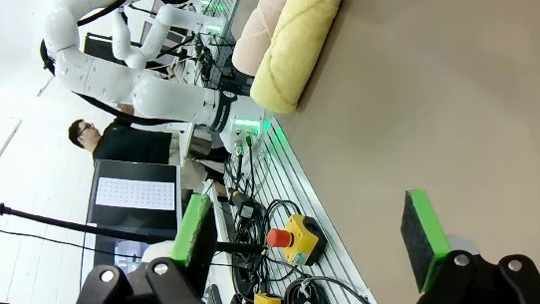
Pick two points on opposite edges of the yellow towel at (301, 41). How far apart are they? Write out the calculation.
Actual size: about 7.2 cm
Edges: (275, 31), (320, 49)
Apparent size = sqrt((320 - 275)^2 + (49 - 31)^2) = 48 px
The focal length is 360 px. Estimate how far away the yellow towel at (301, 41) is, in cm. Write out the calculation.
Depth = focal length * actual size / apparent size = 360 * 7.2 / 48 = 54.0 cm
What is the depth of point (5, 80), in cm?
333.5
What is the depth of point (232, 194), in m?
1.104
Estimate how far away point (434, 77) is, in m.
0.336
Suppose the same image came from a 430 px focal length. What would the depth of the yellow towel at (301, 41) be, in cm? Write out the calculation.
Depth = focal length * actual size / apparent size = 430 * 7.2 / 48 = 64.5 cm
